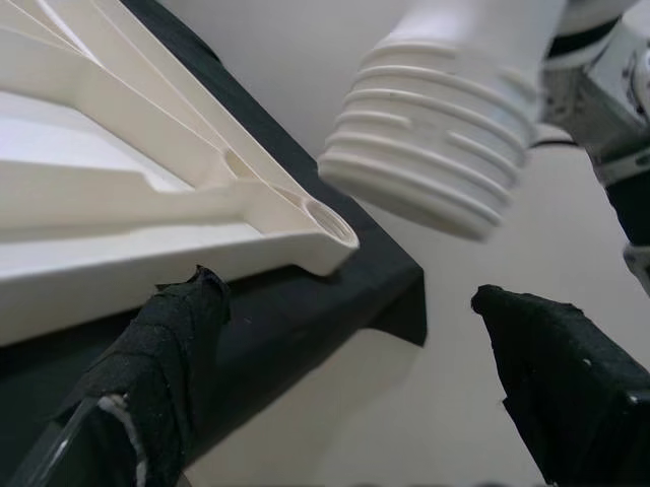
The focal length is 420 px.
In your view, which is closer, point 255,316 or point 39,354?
point 39,354

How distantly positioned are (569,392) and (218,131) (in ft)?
1.074

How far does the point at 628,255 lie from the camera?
0.270m

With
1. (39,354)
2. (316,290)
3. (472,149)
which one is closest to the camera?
(472,149)

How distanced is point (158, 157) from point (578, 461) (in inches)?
11.08

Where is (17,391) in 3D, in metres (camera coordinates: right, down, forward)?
(-0.093, 0.043, 0.124)

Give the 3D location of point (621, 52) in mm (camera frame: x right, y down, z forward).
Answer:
(148, -100, 212)

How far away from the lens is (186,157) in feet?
0.932

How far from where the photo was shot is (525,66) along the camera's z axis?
110 millimetres

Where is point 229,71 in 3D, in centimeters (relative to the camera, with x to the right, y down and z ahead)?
(-16.5, -29.0, 68.3)

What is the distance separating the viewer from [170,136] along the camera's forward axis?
28.1cm

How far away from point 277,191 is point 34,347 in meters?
0.193

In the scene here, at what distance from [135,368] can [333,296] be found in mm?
247

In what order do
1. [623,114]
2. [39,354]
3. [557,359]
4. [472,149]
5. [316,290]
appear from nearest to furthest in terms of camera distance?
[557,359], [472,149], [39,354], [623,114], [316,290]

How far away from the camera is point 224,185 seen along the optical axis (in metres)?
0.257

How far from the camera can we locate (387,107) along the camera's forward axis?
108mm

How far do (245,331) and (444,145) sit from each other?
0.148 meters

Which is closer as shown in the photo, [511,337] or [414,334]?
[511,337]

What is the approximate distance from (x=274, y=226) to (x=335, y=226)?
5.9cm

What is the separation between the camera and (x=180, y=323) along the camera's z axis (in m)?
0.076

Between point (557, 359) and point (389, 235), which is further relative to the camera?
point (389, 235)

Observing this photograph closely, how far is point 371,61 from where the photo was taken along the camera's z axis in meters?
0.117

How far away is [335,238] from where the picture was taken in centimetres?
30.2
